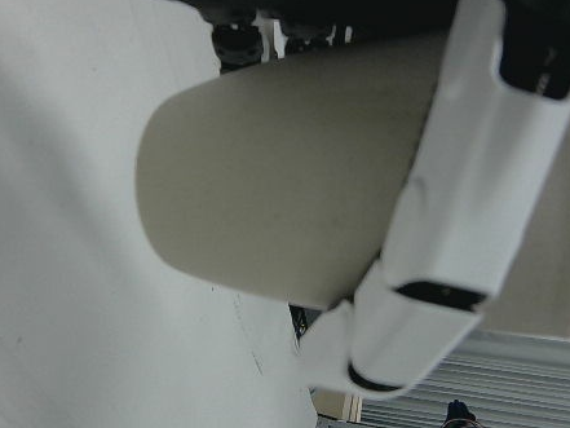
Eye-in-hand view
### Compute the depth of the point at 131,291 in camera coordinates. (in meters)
about 0.484 m

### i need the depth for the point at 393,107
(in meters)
about 0.106 m

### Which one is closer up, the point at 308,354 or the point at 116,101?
the point at 308,354

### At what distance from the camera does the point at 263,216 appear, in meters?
about 0.119 m

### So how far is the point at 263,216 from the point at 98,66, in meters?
about 0.333 m

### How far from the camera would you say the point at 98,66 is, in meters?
about 0.411 m

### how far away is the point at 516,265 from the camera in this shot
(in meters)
about 0.103 m

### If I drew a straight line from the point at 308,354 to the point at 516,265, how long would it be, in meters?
about 0.043 m

